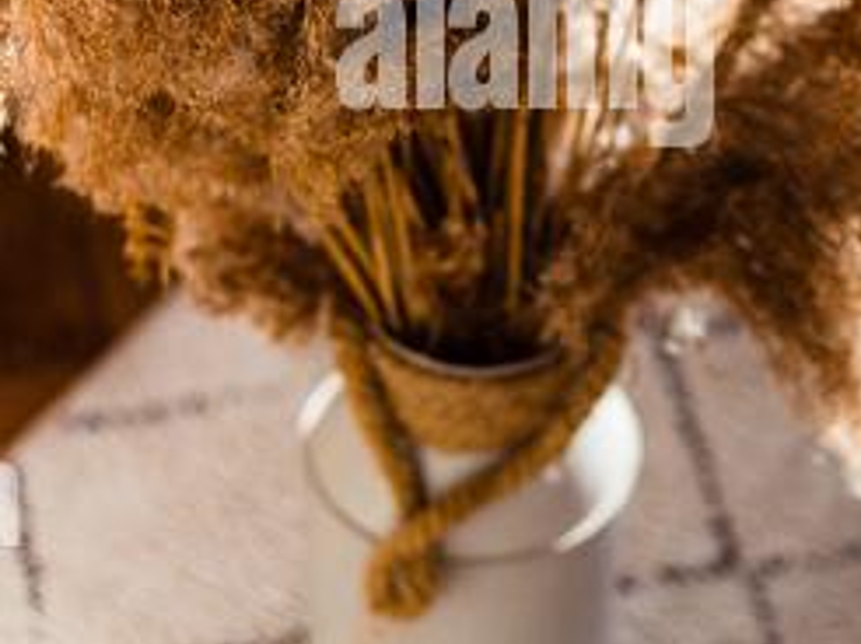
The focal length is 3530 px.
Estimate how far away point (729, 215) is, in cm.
158.1
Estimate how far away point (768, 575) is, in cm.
188.6
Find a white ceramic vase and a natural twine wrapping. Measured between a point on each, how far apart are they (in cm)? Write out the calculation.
White ceramic vase: pixel (481, 617), depth ≈ 167.4 cm
Natural twine wrapping: pixel (456, 428), depth ≈ 161.7 cm
Offset across the image ≈ 9.6 cm
Depth offset = 167.4 - 161.7 = 5.7 cm
Distance = sqrt(offset across the image^2 + depth offset^2) = sqrt(9.6^2 + 5.7^2) = 11.2 cm
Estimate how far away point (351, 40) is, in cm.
134.0
